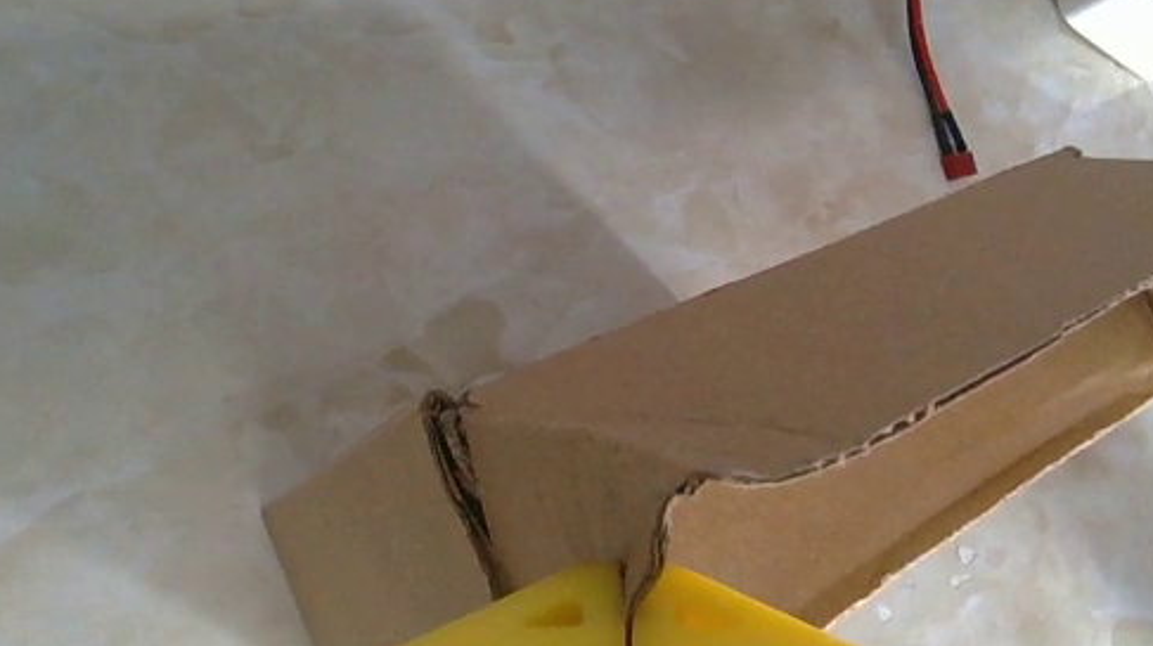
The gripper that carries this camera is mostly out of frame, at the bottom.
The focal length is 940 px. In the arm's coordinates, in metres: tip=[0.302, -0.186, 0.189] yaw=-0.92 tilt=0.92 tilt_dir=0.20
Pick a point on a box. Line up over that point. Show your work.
Box: pixel (787, 434)
Where the gripper would land: (302, 607)
Gap right in the image ≈ 0.006 m
Gap up in the image ≈ 0.017 m
Image right, in the arm's axes = (cos(yaw), sin(yaw)) = (cos(-0.92), sin(-0.92)) = (0.606, -0.796)
Image up, in the arm's axes = (-sin(yaw), cos(yaw)) = (0.796, 0.606)
Move = gap right × image right + gap up × image up = 0.006 × (0.606, -0.796) + 0.017 × (0.796, 0.606) = (0.017, 0.006) m
Target = tip + move = (0.302, -0.186) + (0.017, 0.006) = (0.319, -0.180) m
Length of the move = √(0.017² + 0.006²) = 0.018 m
Lined up before the move (within 0.02 m)? 0.018 < 0.02, so yes
